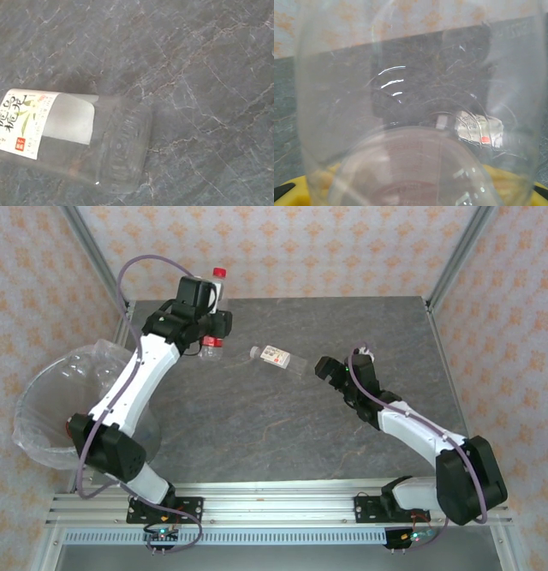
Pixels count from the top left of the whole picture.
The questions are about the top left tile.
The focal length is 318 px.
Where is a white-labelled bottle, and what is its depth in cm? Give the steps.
Location: (62, 134)
Endpoints: (54, 173), (71, 95)
Apparent span = √((71 − 54)² + (173 − 95)²) = 80 px
Real span ≈ 6.1 cm
Distance = focal length × real span ÷ apparent span = 318 × 6.1 ÷ 80 = 24.2 cm
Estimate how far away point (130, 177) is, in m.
0.23
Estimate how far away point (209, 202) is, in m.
0.21
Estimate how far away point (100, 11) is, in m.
0.34
